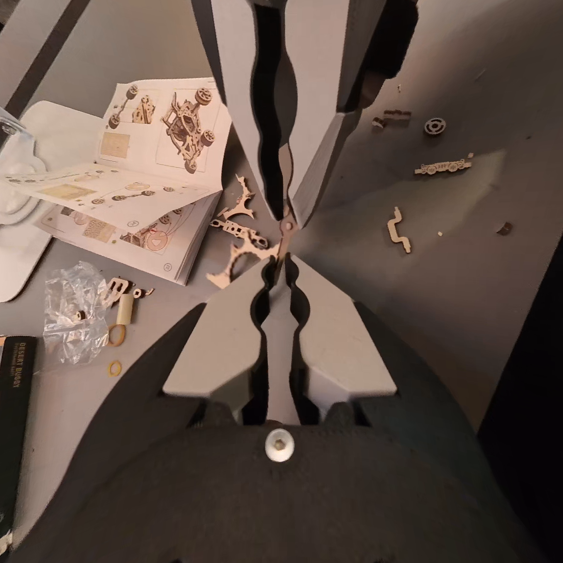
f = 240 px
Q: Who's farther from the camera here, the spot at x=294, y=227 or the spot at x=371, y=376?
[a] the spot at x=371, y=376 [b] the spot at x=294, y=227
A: b
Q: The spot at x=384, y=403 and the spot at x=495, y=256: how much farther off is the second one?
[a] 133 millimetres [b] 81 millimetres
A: b
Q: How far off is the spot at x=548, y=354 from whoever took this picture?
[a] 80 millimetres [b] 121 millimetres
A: b
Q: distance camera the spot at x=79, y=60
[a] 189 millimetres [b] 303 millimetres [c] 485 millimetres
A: b
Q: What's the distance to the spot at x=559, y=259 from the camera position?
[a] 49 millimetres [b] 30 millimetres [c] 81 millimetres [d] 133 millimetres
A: d
